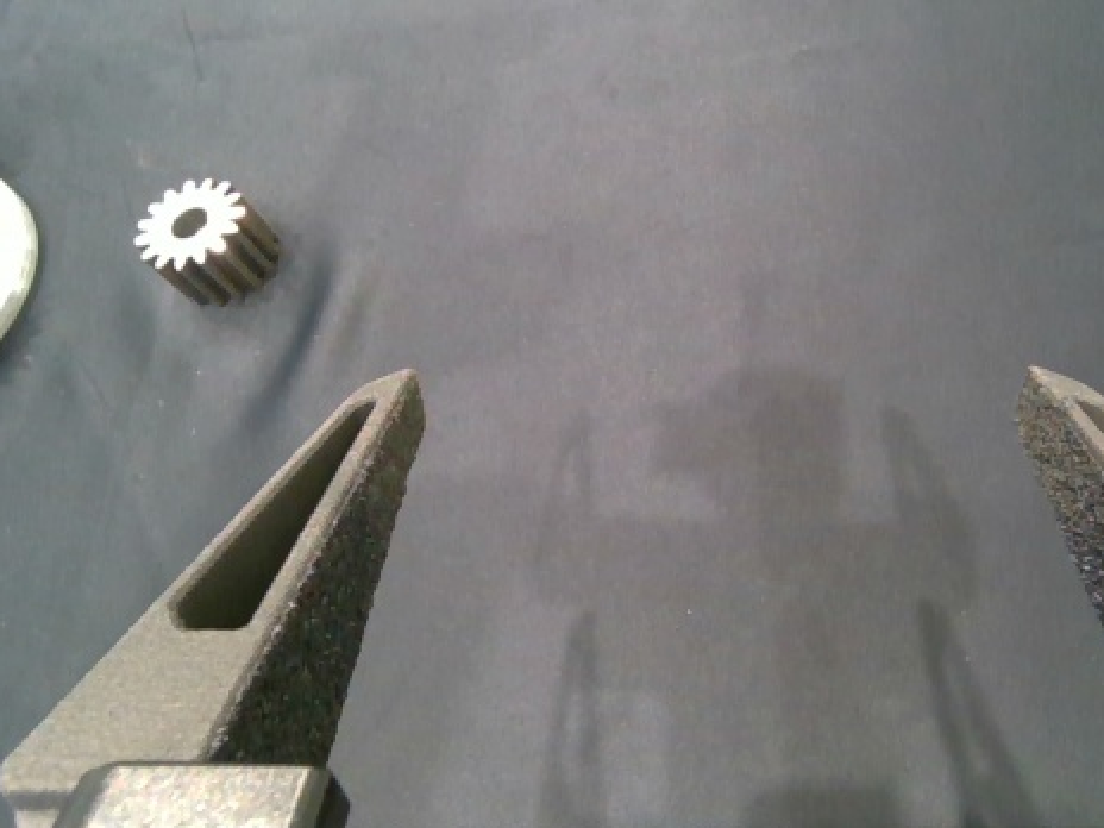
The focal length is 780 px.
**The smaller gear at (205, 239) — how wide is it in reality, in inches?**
Maybe 1.8 in.

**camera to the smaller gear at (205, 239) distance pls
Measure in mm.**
Roughly 280 mm.

